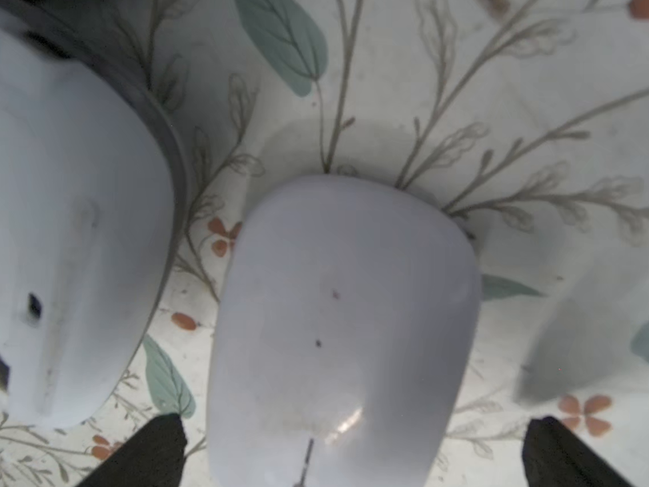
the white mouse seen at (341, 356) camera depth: 8 cm
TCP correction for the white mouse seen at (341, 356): left by 0 cm / up by 3 cm
